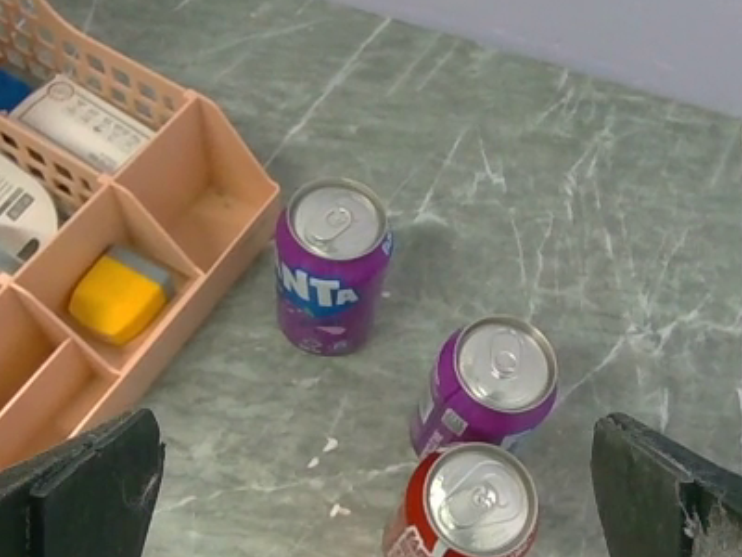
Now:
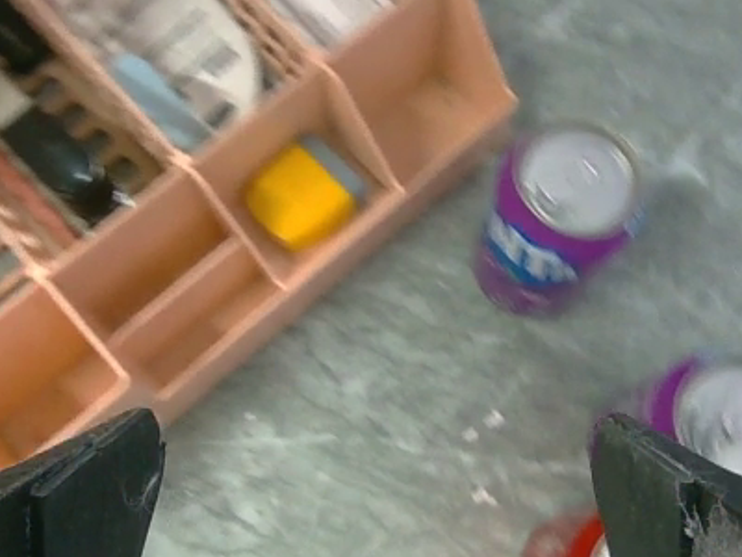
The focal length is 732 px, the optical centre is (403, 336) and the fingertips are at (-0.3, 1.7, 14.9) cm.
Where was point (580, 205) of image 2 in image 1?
[342, 238]
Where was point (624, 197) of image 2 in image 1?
[375, 227]
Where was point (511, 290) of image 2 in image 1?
[313, 330]
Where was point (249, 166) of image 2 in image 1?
[65, 280]
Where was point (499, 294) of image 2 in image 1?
[306, 339]
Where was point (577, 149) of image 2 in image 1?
[330, 200]
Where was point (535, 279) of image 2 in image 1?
[327, 309]
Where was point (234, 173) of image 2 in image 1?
[53, 288]
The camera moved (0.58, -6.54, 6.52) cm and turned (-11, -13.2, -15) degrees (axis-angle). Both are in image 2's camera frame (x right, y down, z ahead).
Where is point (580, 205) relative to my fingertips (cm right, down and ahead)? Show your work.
Match in image 1: (342, 238)
Lens distortion: small
With the camera's turn undone = (342, 238) rotated by (11, 13.2, 15) degrees = (560, 98)
Parallax in y = 98 - 205 = -107 px
Pixels from centre = 98 - 336 = -238 px
Depth = (focal length × move down - pixels from centre × move ahead) / parallax = (732 × (-6.54) - (-238) × 6.52) / (-107) = (-4787.28 - (-1551.76)) / (-107) = -3235.52 / (-107) = 30.2 cm
Right of the camera = (x - centre x) × depth / focal length = (580 - 403) × 30.2 / 732 = 7.3 cm
Down from the camera = (y - centre y) × depth / focal length = (205 - 336) × 30.2 / 732 = -5.4 cm
Offset = (right, down, depth) - fingertips = (7.3, -5.4, 30.2) - (-0.3, 1.7, 14.9) = (7.6, -7.1, 15.3) cm
Between the fingers? no
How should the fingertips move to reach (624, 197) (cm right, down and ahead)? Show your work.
Match in image 1: (375, 227)
Lens distortion: small
With the camera's turn undone = (375, 227) rotated by (11, 13.2, 15) degrees = (598, 93)
Parallax in y = 93 - 197 = -104 px
Pixels from centre = 93 - 336 = -243 px
Depth = (focal length × move down - pixels from centre × move ahead) / parallax = (732 × (-6.54) - (-243) × 6.52) / (-104) = (-4787.28 - (-1584.36)) / (-104) = -3202.92 / (-104) = 30.8 cm
Right of the camera = (x - centre x) × depth / focal length = (624 - 403) × 30.8 / 732 = 9.3 cm
Down from the camera = (y - centre y) × depth / focal length = (197 - 336) × 30.8 / 732 = -5.8 cm
Offset = (right, down, depth) - fingertips = (9.3, -5.8, 30.8) - (-0.3, 1.7, 14.9) = (9.6, -7.5, 15.9) cm
Between the fingers? no
